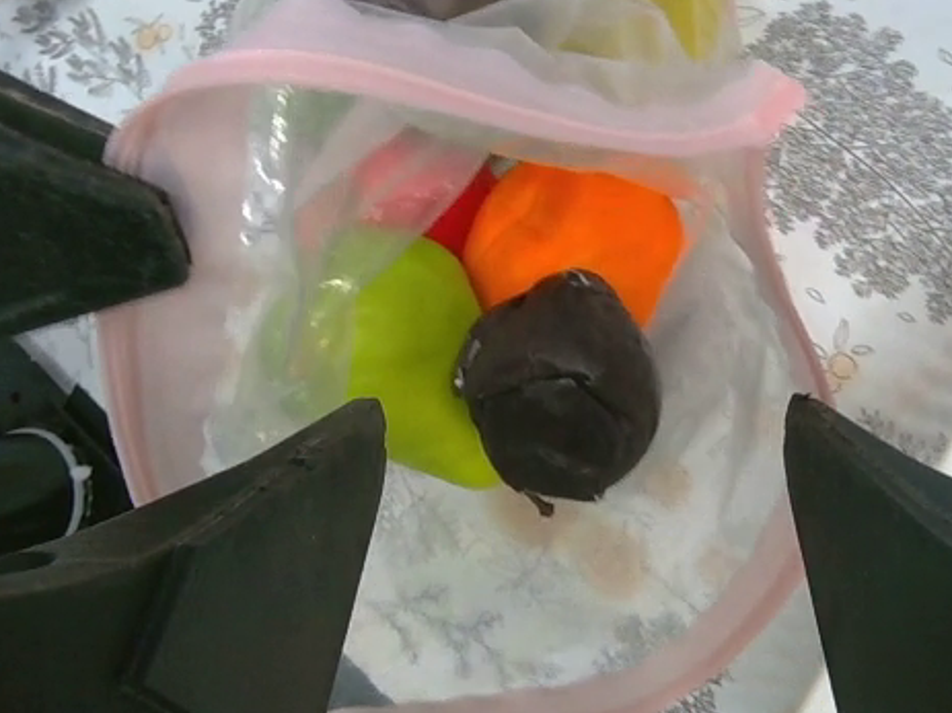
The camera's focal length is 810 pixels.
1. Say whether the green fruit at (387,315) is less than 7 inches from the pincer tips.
yes
